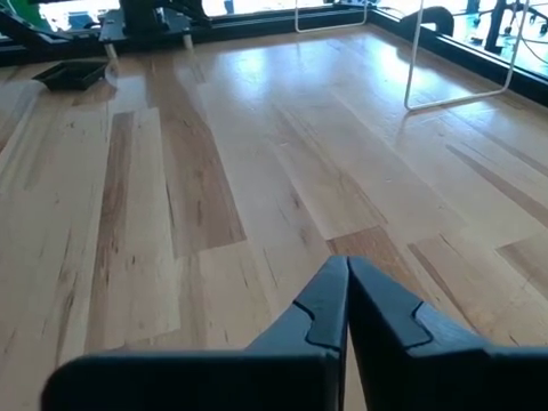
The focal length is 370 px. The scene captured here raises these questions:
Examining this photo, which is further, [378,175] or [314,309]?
[378,175]

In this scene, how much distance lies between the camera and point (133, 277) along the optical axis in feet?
0.713

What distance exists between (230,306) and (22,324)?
103 millimetres

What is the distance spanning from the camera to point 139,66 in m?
0.512

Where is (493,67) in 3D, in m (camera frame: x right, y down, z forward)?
(0.251, -0.158, 0.399)

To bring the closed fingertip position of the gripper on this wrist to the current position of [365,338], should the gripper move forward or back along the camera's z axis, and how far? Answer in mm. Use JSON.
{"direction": "back", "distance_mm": 27}

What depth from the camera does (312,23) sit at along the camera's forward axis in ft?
2.023

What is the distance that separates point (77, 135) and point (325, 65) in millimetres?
295

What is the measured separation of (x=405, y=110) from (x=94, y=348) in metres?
0.321

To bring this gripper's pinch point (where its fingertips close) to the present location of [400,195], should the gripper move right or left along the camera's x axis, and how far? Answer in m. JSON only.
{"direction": "right", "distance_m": 0.066}

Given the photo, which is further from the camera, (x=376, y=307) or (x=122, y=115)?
(x=122, y=115)

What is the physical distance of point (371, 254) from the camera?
21.4 centimetres

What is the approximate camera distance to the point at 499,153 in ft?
0.934

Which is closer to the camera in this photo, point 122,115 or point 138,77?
point 122,115

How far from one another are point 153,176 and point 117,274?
0.326 feet

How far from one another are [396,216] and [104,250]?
0.183 metres

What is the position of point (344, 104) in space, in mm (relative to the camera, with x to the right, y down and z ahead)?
(73, -104, 378)

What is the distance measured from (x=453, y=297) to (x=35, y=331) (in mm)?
210

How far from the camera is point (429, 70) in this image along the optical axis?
1.440ft

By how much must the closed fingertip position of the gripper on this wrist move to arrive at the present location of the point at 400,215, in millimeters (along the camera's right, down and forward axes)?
(60, -12, 131)

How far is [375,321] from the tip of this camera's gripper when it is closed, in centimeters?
3.5

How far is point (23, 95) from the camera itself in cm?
45.5

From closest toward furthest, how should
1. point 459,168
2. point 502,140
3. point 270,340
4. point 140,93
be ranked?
point 270,340, point 459,168, point 502,140, point 140,93

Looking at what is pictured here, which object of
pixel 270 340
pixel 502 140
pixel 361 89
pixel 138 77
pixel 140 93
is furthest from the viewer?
pixel 138 77

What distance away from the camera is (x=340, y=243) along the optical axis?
22.2 cm

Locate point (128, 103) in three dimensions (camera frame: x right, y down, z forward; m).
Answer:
(-0.155, -0.110, 0.419)

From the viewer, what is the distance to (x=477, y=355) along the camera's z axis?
0.036m
